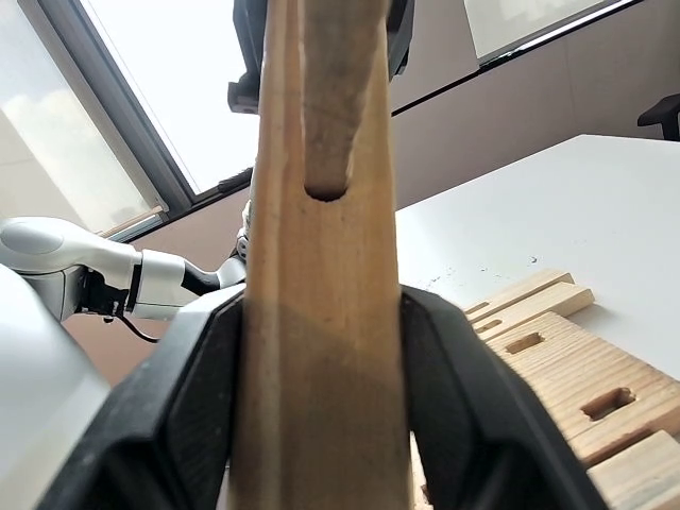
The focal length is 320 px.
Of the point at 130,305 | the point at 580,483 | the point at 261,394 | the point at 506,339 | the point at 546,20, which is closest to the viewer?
the point at 580,483

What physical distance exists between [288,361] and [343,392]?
0.050ft

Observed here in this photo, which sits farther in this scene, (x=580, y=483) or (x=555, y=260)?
(x=555, y=260)

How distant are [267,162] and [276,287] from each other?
0.036 meters

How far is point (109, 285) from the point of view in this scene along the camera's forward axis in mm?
387

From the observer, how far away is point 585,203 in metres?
0.529

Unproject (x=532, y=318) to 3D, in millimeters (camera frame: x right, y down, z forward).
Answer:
(215, 47, 345)

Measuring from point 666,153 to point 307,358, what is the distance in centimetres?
79.2

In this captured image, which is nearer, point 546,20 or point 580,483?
point 580,483

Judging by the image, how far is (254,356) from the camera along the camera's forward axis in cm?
7.9

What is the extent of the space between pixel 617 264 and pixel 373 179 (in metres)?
0.444

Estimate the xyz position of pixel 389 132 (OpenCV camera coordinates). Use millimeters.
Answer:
(17, -42, 95)

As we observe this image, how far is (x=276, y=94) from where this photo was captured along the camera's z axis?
95 millimetres

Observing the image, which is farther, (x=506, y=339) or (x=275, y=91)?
(x=506, y=339)

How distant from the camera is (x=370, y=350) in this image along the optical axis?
3.15 inches

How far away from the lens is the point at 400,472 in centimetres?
7.5

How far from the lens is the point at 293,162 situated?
0.292 ft

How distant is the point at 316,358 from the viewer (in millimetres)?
78

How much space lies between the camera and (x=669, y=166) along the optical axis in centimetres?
51.6

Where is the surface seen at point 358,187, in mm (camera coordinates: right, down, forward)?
(8, -24, 89)

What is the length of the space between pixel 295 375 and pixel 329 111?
59mm

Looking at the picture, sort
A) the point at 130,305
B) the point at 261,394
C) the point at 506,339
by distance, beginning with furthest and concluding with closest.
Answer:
the point at 130,305
the point at 506,339
the point at 261,394

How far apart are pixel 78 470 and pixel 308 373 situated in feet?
0.146
